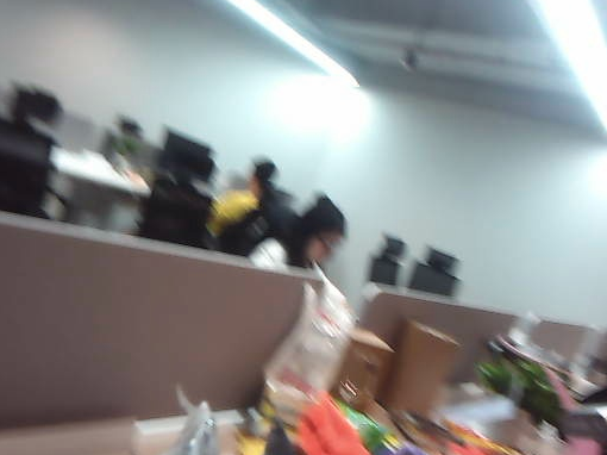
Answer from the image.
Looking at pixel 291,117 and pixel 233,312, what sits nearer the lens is pixel 233,312.
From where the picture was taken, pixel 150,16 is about 490 centimeters away.
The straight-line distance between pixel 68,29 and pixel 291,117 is 233 centimeters.
